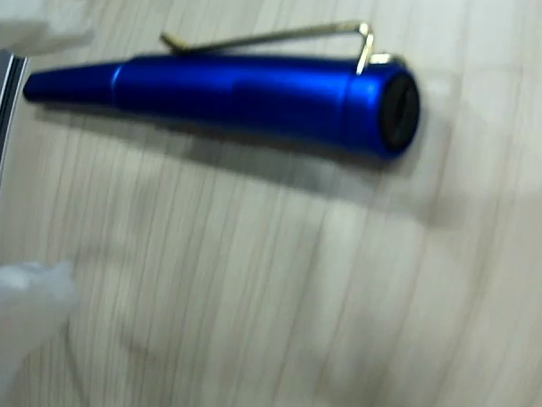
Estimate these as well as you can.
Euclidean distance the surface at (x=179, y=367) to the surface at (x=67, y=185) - 6.8 cm.
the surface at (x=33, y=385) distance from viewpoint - 16.8 cm.
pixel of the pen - (x=230, y=88)
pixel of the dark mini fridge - Can't see any dark mini fridge.
